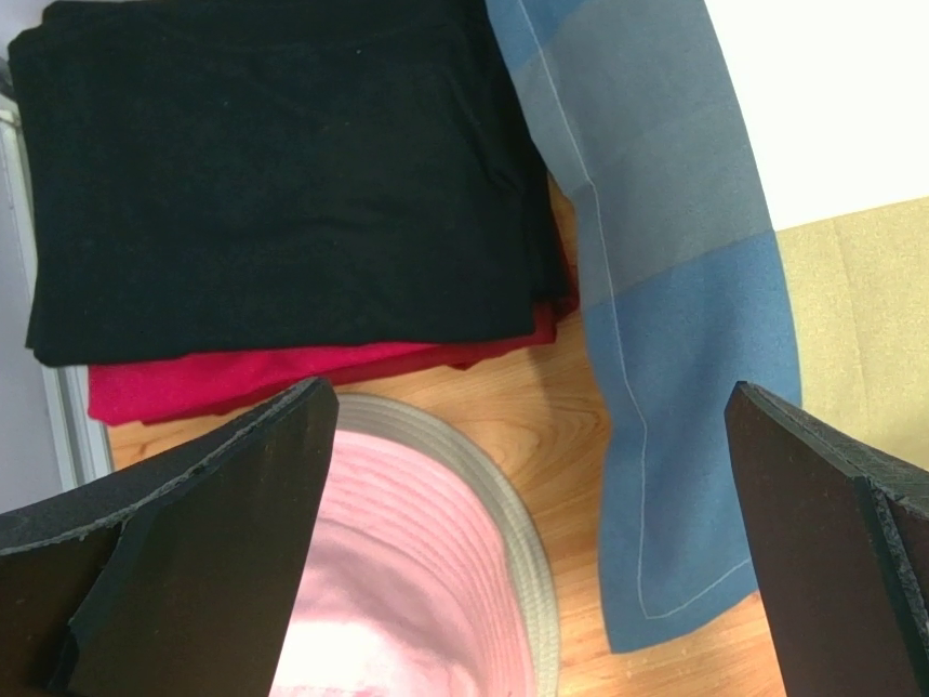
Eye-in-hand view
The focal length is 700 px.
<question>How far must you still advance to be level with the pink hat at <425, 606> in inches? Answer in a sentence.</question>
<answer>Looking down the gripper's axis, the fingertips are behind the pink hat at <425, 606> by 0.5 in.</answer>
<question>teleop check: sideways distance from claw to the pink hat at <425, 606> in inches? Answer in a sentence.</question>
<answer>To line the gripper up with the pink hat at <425, 606>, it needs to move 1.8 in left.</answer>
